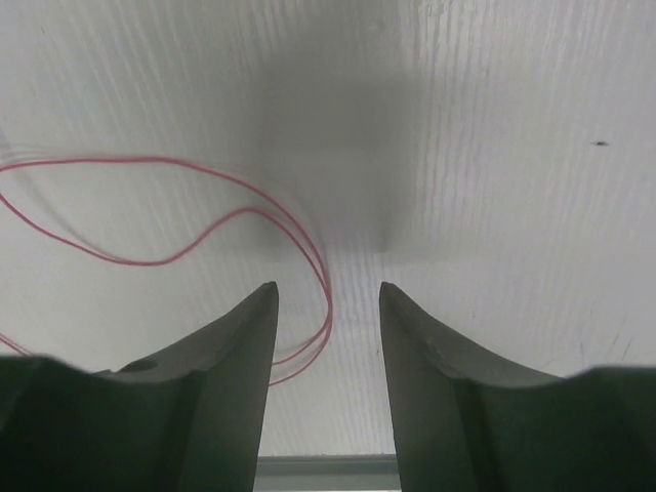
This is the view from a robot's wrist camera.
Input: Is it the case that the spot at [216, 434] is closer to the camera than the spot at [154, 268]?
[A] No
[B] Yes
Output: B
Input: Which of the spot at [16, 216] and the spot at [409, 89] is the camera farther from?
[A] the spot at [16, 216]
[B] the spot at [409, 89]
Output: A
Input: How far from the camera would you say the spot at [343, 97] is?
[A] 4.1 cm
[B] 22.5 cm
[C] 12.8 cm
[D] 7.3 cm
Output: C
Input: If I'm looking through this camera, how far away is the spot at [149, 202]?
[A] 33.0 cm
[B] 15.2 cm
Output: B
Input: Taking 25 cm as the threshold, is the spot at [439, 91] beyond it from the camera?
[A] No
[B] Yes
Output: A
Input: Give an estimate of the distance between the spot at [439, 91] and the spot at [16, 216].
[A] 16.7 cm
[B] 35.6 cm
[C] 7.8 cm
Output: A
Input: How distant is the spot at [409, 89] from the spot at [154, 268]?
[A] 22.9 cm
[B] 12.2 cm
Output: B
